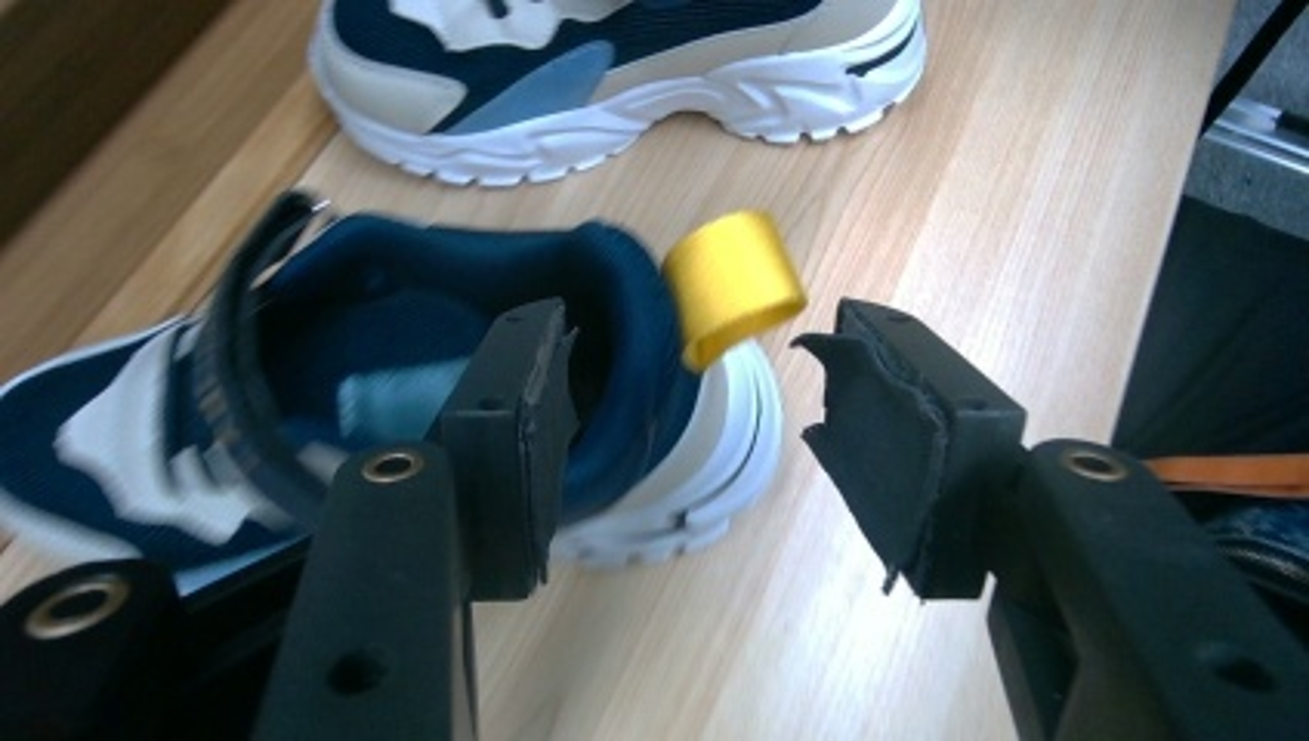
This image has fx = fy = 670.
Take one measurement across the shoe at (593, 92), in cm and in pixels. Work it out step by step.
True size ≈ 21.0 cm
Edges: (322, 92), (906, 92)
Size in the image = 906 - 322 = 584 px
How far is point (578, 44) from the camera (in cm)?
20.7
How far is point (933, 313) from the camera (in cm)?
23.4
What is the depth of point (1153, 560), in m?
0.060
